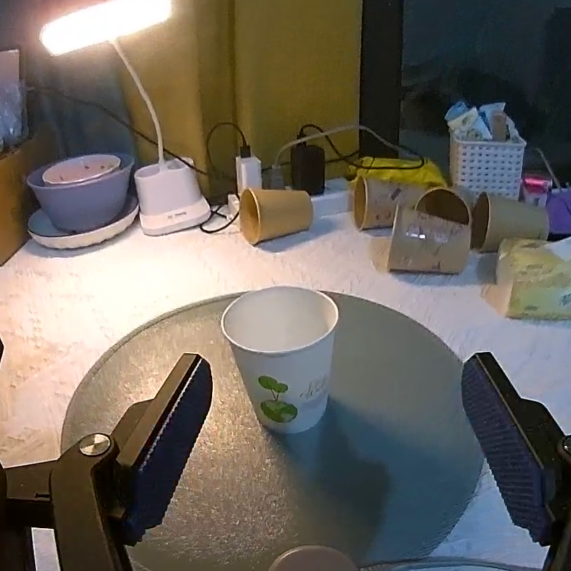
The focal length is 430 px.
Q1. What's the actual width across the cup at (277, 333)? No need to be exact.
A1. 6 cm

Q2. what depth is the purple bowl at (82, 206) at
No need to be exact.
A2. 50 cm

Q3. What's the camera's distance to the desk lamp at (172, 204)? No need to be exact.
A3. 59 cm

